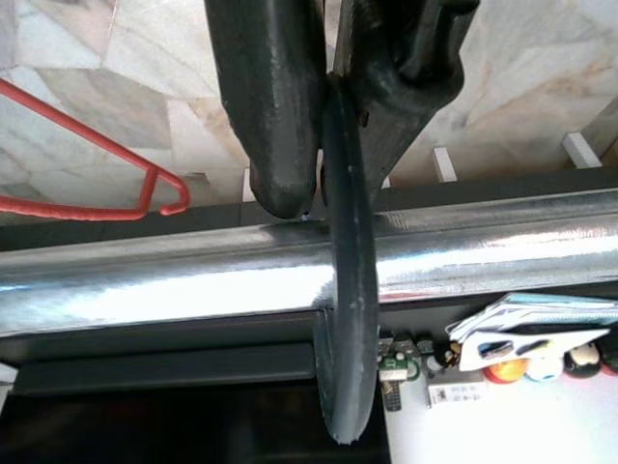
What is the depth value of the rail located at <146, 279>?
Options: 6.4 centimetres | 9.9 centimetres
9.9 centimetres
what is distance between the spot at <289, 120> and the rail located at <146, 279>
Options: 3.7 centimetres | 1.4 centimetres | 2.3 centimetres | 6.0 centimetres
6.0 centimetres
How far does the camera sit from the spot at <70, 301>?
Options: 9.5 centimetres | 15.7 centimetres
9.5 centimetres
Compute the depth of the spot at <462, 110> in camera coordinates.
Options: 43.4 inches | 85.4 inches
43.4 inches
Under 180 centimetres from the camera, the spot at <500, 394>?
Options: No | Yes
Yes
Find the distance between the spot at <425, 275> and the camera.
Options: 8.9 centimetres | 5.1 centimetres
8.9 centimetres
